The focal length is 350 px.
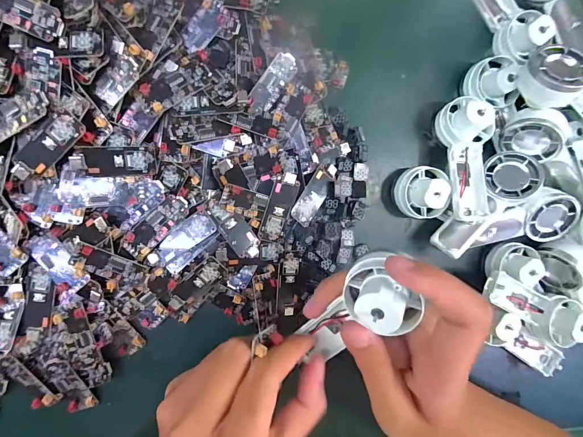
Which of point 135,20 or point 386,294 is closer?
point 386,294

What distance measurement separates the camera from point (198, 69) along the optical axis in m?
0.228

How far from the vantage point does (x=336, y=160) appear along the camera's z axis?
27.3 cm

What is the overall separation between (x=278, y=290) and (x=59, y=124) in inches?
7.30

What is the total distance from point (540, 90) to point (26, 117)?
13.19 inches

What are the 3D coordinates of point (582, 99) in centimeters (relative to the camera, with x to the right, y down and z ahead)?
(20.8, -8.6, 26.5)

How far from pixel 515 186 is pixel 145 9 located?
28.9 cm

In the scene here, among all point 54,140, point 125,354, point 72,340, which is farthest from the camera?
point 125,354

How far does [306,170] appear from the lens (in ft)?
0.857

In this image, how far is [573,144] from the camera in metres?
0.270

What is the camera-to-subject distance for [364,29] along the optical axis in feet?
0.988

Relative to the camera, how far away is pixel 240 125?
0.236 meters

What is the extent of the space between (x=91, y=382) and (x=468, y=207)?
308mm

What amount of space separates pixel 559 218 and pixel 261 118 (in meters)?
0.240

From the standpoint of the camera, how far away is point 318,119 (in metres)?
0.256

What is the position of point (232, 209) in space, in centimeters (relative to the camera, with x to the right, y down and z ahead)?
(-4.2, -0.6, 24.4)

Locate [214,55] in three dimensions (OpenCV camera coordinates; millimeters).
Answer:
(-56, -117, 247)

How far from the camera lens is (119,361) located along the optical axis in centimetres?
25.3

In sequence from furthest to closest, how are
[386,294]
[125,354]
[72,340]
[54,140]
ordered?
[125,354]
[72,340]
[54,140]
[386,294]

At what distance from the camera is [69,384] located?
0.240 metres

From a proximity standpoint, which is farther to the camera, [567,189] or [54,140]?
[567,189]

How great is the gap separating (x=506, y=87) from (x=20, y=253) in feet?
1.181

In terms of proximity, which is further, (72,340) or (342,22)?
(342,22)
